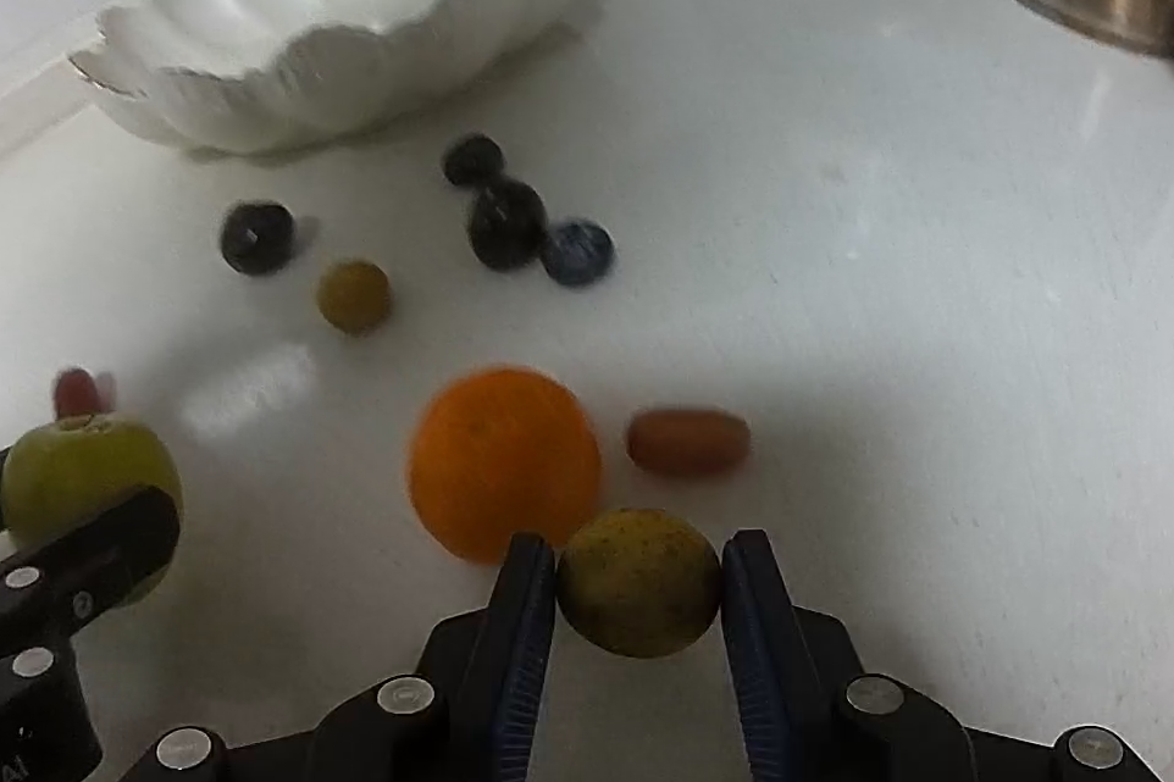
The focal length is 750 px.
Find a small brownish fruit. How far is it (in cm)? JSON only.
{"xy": [684, 445], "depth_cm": 17.8}
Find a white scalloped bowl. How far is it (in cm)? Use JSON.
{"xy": [317, 27], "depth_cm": 22.4}
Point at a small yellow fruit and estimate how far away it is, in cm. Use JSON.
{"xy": [636, 571], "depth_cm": 11.5}
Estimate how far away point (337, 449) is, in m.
0.199
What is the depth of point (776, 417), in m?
0.196
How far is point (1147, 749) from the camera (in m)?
0.124
